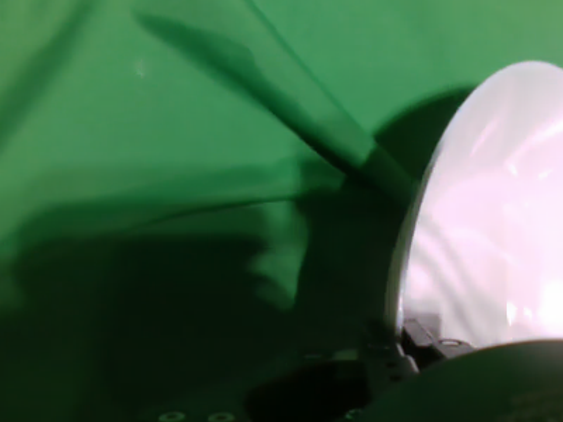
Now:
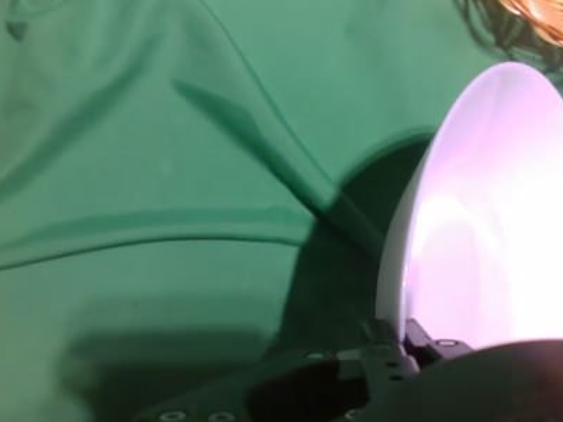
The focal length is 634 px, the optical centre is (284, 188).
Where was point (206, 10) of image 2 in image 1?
out of view
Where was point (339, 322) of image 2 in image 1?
[380, 278]
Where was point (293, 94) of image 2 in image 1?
[292, 12]
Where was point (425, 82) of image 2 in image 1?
out of view
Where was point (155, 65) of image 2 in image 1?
out of view
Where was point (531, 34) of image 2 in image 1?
out of view
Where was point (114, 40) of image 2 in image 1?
out of view
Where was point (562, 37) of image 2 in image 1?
out of view
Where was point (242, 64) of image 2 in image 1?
out of view
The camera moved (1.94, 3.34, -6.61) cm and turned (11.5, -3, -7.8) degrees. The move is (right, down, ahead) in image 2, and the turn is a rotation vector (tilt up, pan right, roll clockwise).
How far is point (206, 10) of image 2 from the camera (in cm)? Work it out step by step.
Match in image 1: out of view, so can't triangulate
Depth ≈ 32.9 cm
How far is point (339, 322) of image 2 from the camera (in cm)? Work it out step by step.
Match in image 1: (380, 278)
Lens distortion: small
Corrected for the turn = (380, 278) rotated by (-11.5, 3, 7.8) degrees = (397, 430)
Parallax in y = 430 - 322 = 108 px
Pixels from centre = 430 - 188 = 242 px
Depth = (focal length × move down - pixels from centre × move ahead) / parallax = (634 × 3.34 - 242 × (-6.61)) / 108 = (2117.56 - (-1599.62)) / 108 = 3717.18 / 108 = 34.4 cm
